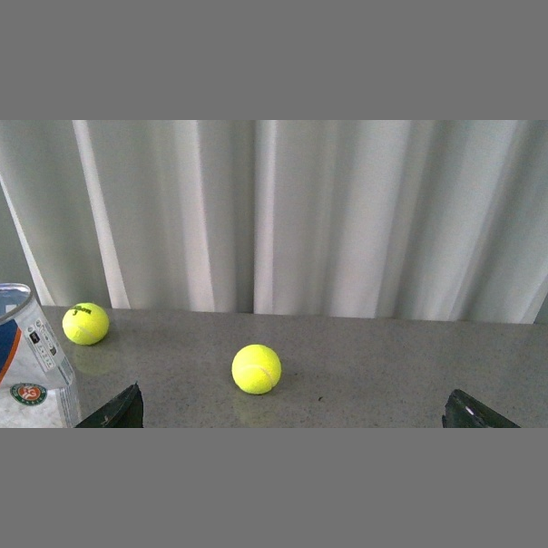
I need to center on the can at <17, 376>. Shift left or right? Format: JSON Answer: {"estimate": "left"}
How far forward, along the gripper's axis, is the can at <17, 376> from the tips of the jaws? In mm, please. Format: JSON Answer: {"estimate_mm": 121}
